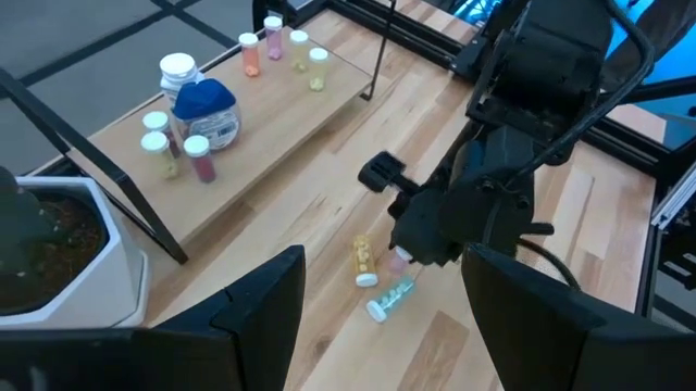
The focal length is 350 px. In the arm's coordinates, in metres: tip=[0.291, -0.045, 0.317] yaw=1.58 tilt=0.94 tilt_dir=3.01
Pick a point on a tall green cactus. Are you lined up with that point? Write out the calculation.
Tall green cactus: pixel (27, 224)
Spot straight below the gripper: (306, 379)
Gap right in the image: about -0.222 m
Gap up in the image: about 0.082 m
Image right, in the arm's axes = (cos(yaw), sin(yaw)) = (cos(1.58), sin(1.58)) = (-0.009, 1.000)
Image up, in the arm's axes = (-sin(yaw), cos(yaw)) = (-1.000, -0.009)
Move = gap right * image right + gap up * image up = -0.222 * (-0.009, 1.000) + 0.082 * (-1.000, -0.009) = (-0.080, -0.223) m
Goal = tip + move = (0.291, -0.045) + (-0.080, -0.223) = (0.211, -0.268) m
Distance to move = sqrt((-0.080)^2 + (-0.223)^2) = 0.237 m
Lined up (within 0.02 m)? 0.237 >= 0.02, so no
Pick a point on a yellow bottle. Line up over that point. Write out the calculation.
Yellow bottle: pixel (365, 278)
Spot straight below the gripper: (306, 379)
Gap right in the image: about 0.063 m
Gap up in the image: about 0.109 m
Image right, in the arm's axes = (cos(yaw), sin(yaw)) = (cos(1.58), sin(1.58)) = (-0.009, 1.000)
Image up, in the arm's axes = (-sin(yaw), cos(yaw)) = (-1.000, -0.009)
Move = gap right * image right + gap up * image up = 0.063 * (-0.009, 1.000) + 0.109 * (-1.000, -0.009) = (-0.110, 0.062) m
Goal = tip + move = (0.291, -0.045) + (-0.110, 0.062) = (0.181, 0.017) m
Distance to move = sqrt((-0.110)^2 + 0.062^2) = 0.126 m
Lined up before moving (within 0.02 m)? 0.126 >= 0.02, so no
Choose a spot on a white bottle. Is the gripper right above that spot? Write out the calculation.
White bottle: pixel (177, 66)
Spot straight below the gripper: (306, 379)
Gap right in the image: about -0.186 m
Gap up in the image: about 0.321 m
Image right, in the arm's axes = (cos(yaw), sin(yaw)) = (cos(1.58), sin(1.58)) = (-0.009, 1.000)
Image up, in the arm's axes = (-sin(yaw), cos(yaw)) = (-1.000, -0.009)
Move = gap right * image right + gap up * image up = -0.186 * (-0.009, 1.000) + 0.321 * (-1.000, -0.009) = (-0.319, -0.189) m
Goal = tip + move = (0.291, -0.045) + (-0.319, -0.189) = (-0.028, -0.234) m
Distance to move = sqrt((-0.319)^2 + (-0.189)^2) = 0.371 m
Lined up (within 0.02 m)? 0.371 >= 0.02, so no
